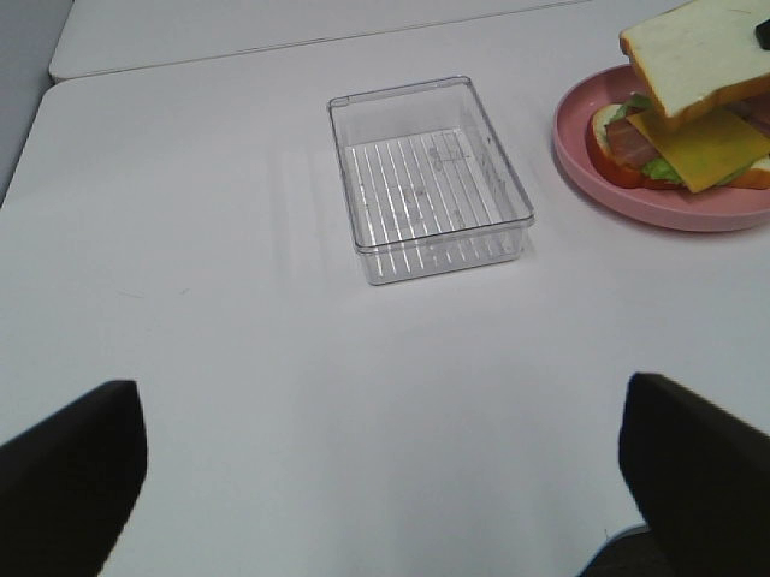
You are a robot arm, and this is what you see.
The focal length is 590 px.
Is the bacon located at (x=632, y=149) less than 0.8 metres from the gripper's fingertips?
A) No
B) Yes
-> B) Yes
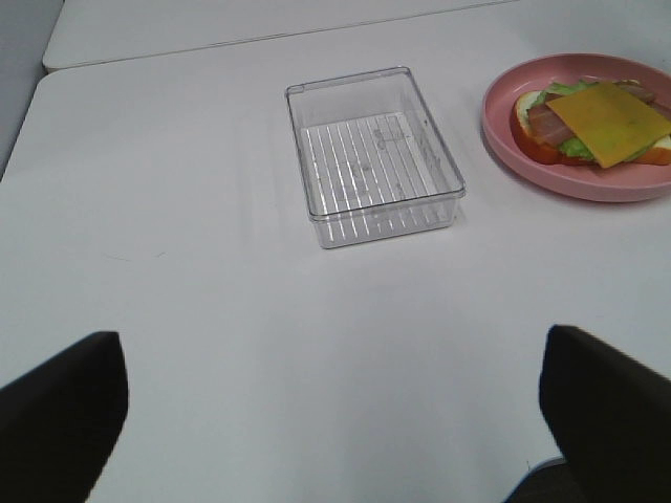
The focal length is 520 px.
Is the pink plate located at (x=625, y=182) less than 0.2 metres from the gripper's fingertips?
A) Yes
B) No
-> B) No
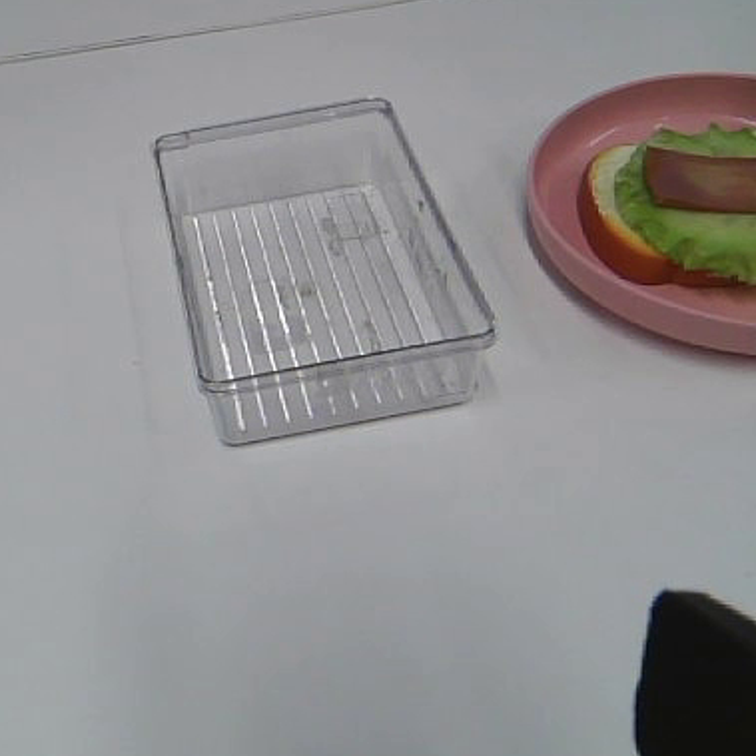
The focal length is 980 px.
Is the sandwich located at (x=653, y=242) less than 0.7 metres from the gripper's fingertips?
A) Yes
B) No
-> A) Yes
